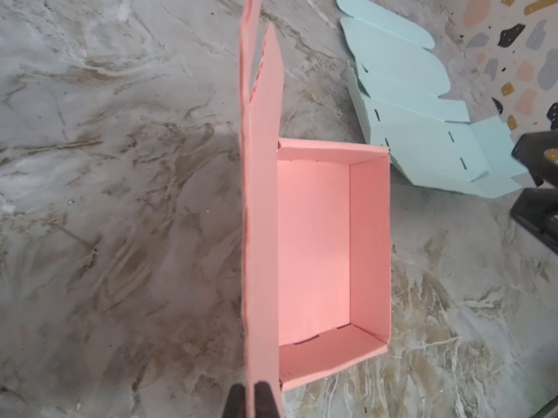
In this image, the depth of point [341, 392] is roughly 268 mm.
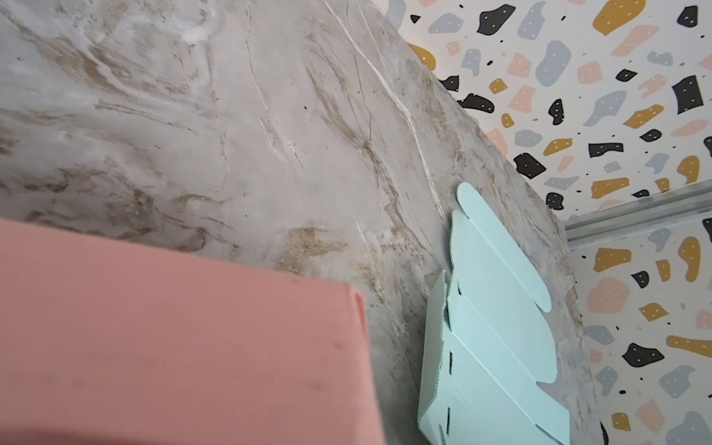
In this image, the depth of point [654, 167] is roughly 646 mm.
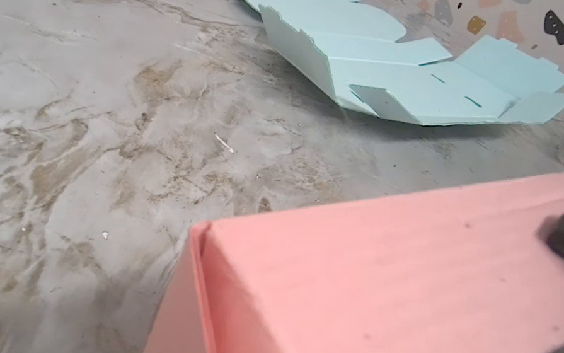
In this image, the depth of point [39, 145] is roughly 207 mm.
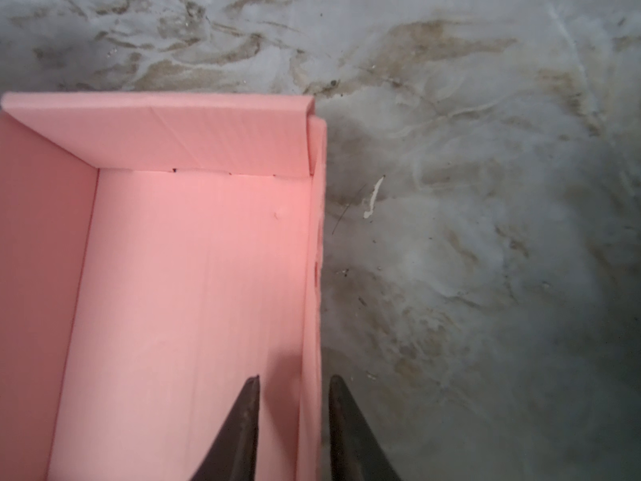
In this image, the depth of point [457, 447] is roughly 106 mm.
